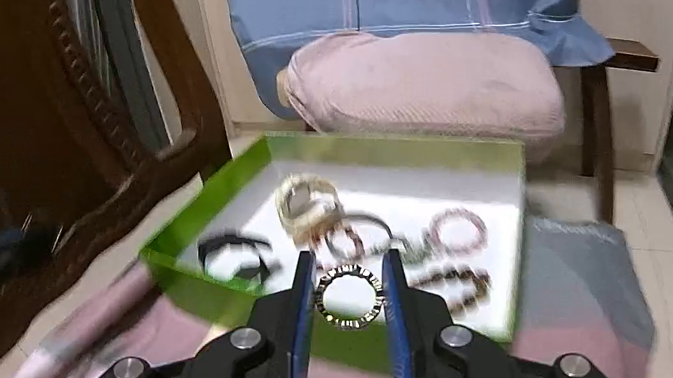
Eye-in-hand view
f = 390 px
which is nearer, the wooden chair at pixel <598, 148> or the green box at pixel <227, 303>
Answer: The green box
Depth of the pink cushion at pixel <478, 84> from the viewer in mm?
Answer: 451 millimetres
